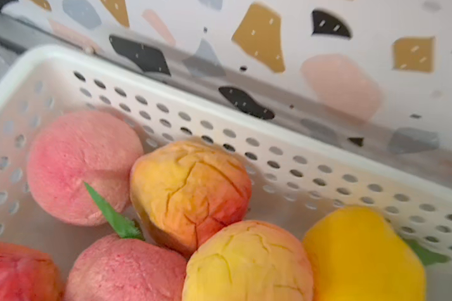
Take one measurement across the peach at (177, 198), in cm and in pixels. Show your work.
Actual size: about 6.4 cm
Edge pixels: (142, 219), (241, 162)
Size in pixels = sqrt((241 - 142)^2 + (219 - 162)^2) = 114 px
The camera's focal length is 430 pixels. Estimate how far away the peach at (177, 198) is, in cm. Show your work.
Depth = focal length * actual size / size in pixels = 430 * 6.4 / 114 = 24.1 cm
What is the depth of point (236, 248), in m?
0.20
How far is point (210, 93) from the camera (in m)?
0.35
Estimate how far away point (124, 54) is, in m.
0.37
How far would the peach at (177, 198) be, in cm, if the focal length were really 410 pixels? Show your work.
Depth = focal length * actual size / size in pixels = 410 * 6.4 / 114 = 23.0 cm
